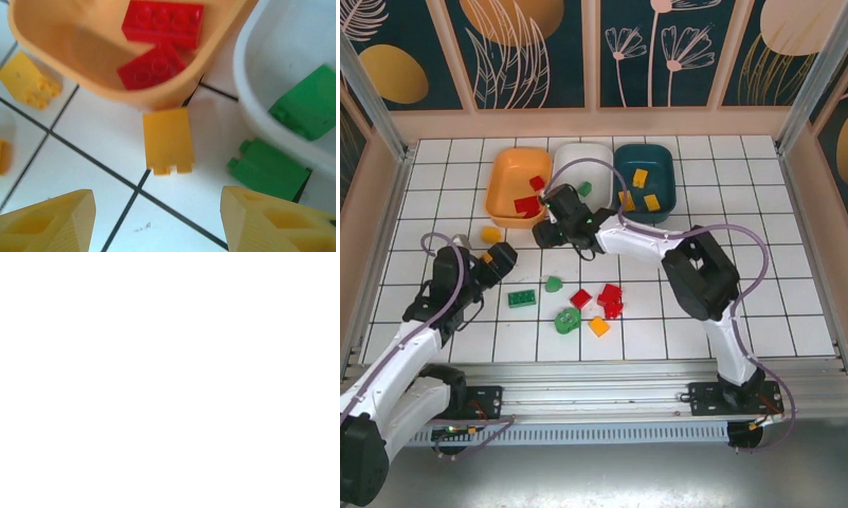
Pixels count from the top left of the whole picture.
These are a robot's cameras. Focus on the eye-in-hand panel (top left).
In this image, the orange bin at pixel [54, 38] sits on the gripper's left.
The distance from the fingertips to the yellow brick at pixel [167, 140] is 62 mm.
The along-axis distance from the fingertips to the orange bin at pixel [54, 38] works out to 149 mm.
